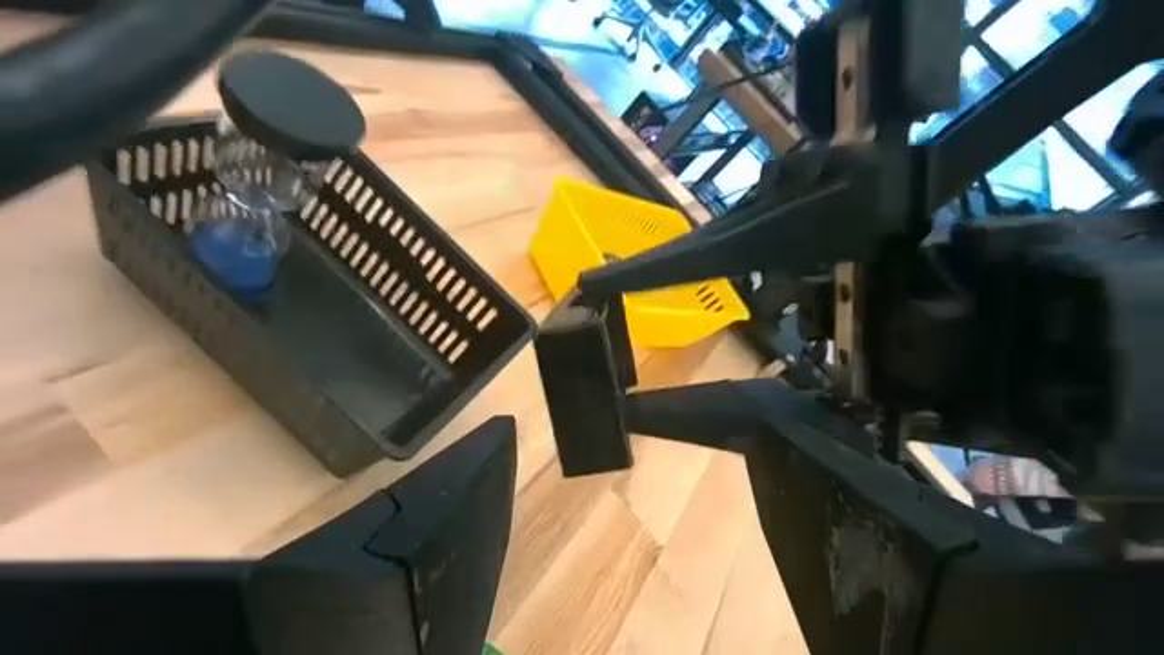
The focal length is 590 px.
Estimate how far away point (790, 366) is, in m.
0.55
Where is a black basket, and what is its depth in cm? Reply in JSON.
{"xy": [386, 328], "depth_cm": 29.4}
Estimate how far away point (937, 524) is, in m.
0.06
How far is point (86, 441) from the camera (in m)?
0.19
